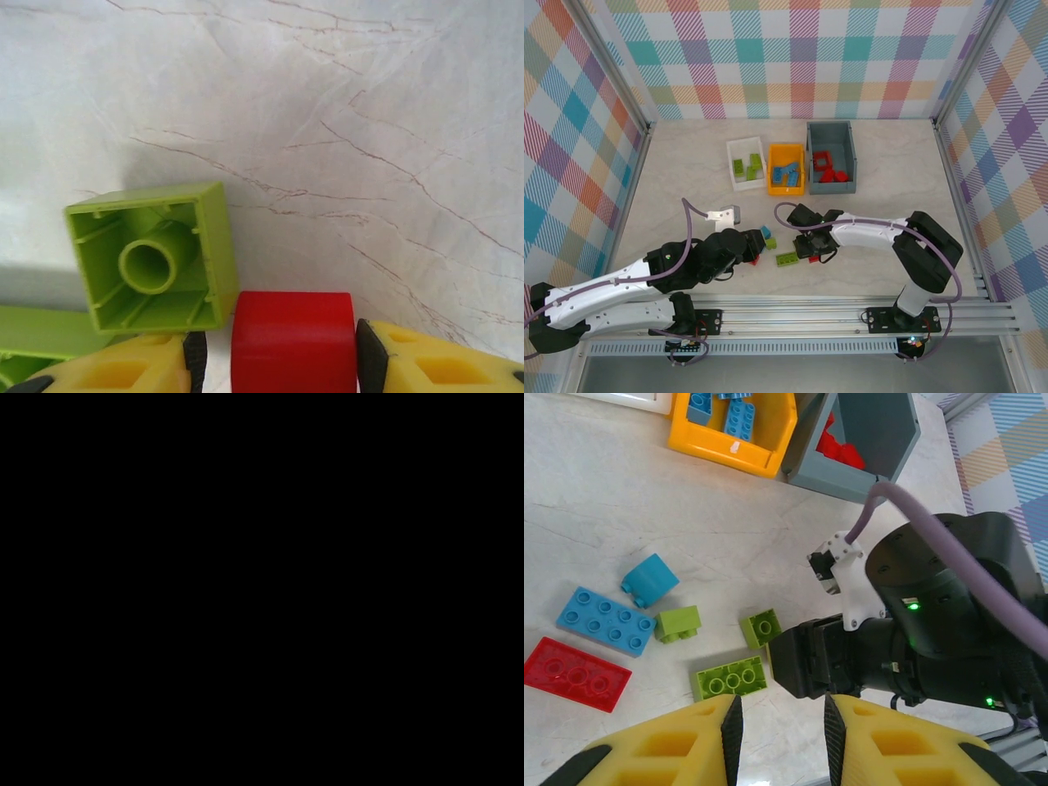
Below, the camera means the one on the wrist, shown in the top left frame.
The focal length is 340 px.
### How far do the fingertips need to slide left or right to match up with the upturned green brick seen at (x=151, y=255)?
left: 3.2 cm

